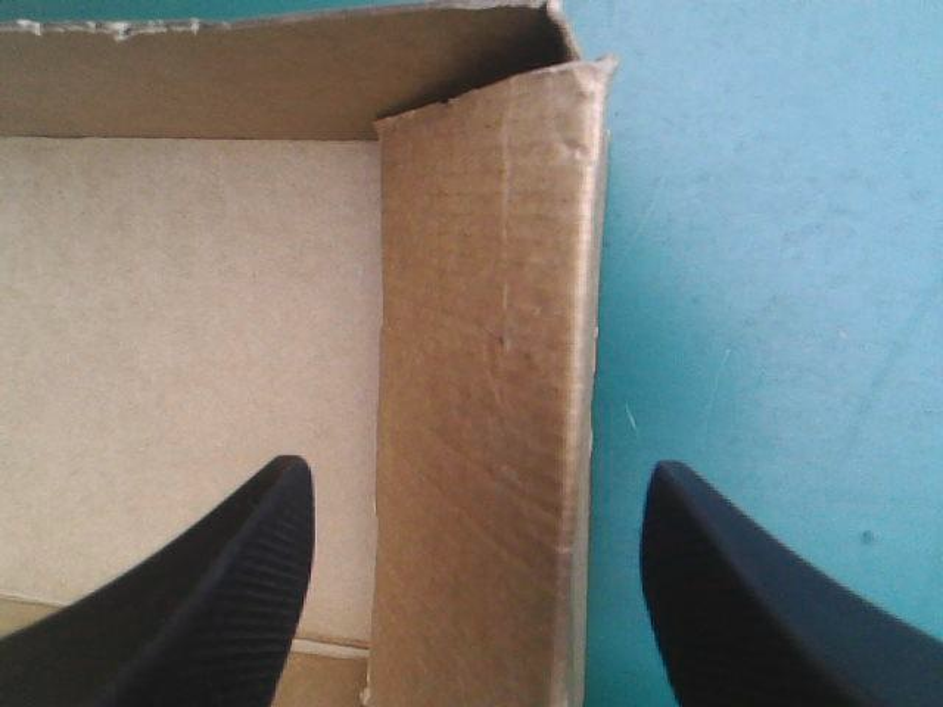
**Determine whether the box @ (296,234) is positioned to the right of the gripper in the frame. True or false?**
False.

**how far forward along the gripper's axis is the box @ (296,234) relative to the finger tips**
5.0 inches.

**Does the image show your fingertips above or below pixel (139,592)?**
Above.

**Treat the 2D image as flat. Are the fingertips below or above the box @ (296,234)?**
Below.

